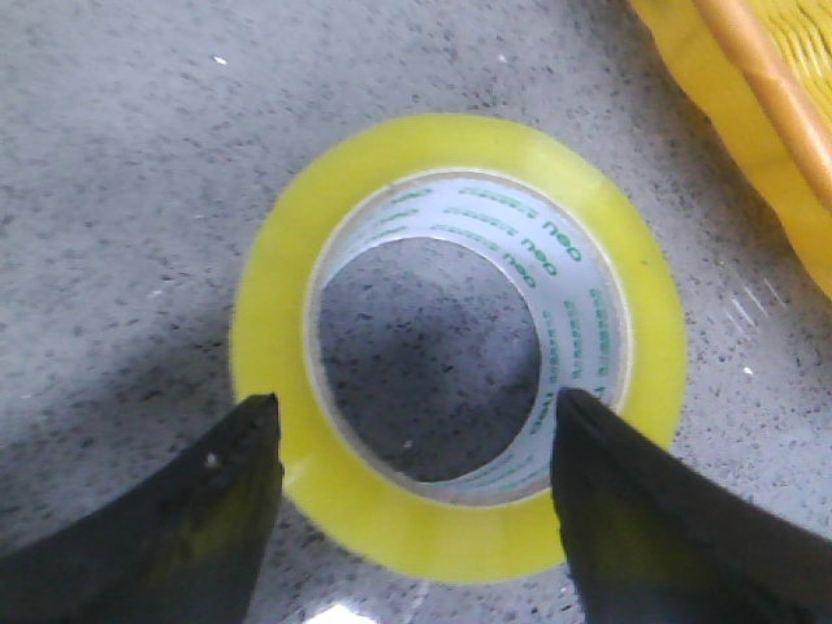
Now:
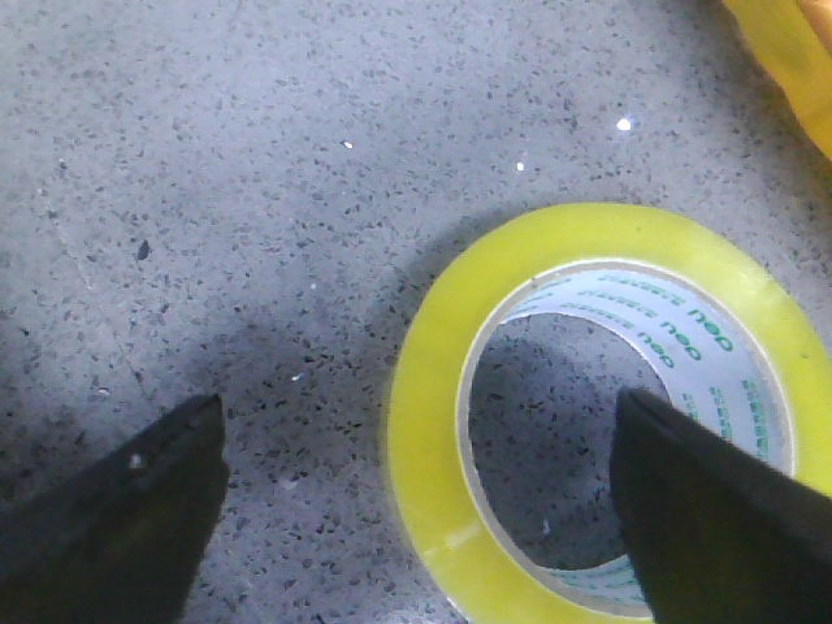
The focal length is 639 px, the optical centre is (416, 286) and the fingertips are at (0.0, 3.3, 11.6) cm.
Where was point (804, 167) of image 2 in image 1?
[668, 107]
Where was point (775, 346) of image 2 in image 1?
[617, 253]
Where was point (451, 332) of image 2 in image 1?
[307, 234]
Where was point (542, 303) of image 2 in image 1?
[411, 223]
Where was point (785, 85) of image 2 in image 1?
[653, 26]
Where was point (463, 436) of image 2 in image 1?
[311, 336]
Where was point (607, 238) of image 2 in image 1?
[465, 148]
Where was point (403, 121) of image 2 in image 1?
[279, 39]
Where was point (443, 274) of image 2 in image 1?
[298, 178]
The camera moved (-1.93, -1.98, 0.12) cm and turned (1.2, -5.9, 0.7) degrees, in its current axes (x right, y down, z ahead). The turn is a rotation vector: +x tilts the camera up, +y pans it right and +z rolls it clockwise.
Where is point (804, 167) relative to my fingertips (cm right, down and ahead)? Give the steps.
Match in image 1: (668, 107)
Lens distortion: small
Corrected for the turn = (668, 107) rotated by (-1.2, 5.9, -0.7) degrees = (744, 110)
Shift in x = 744 − 804 = -60 px
Pixels from centre = 744 − 416 = 328 px
Depth = (focal length × move right − pixels from centre × move ahead) ÷ shift = (639 × (-1.93) − 328 × 0.12) ÷ (-60) = (-1233.27 − 39.36) ÷ (-60) = -1272.63 ÷ (-60) = 21.2 cm
Right of the camera ≈ 12.7 cm
Down from the camera ≈ -3.9 cm
Offset = (right, down, depth) − fingertips = (12.7, -3.9, 21.2) − (0.0, 3.3, 11.6) = (12.7, -7.2, 9.6) cm
Between the fingers? no
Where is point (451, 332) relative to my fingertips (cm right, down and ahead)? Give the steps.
Match in image 1: (307, 234)
Lens distortion: small
Corrected for the turn = (307, 234) rotated by (-1.2, 5.9, -0.7) degrees = (373, 249)
Shift in y = 249 − 332 = -83 px
Pixels from centre = 249 − 286 = -37 px
Depth = (focal length × move down − pixels from centre × move ahead) ÷ shift = (639 × (-1.98) − (-37) × 0.12) ÷ (-83) = (-1265.22 − (-4.44)) ÷ (-83) = -1260.78 ÷ (-83) = 15.2 cm
Right of the camera = (x − centre x) × depth ÷ focal length = (451 − 416) × 15.2 ÷ 639 = 0.8 cm
Down from the camera = (y − centre y) × depth ÷ focal length = (332 − 286) × 15.2 ÷ 639 = 1.1 cm
Offset = (right, down, depth) − fingertips = (0.8, 1.1, 15.2) − (0.0, 3.3, 11.6) = (0.8, -2.2, 3.6) cm
Between the fingers? no
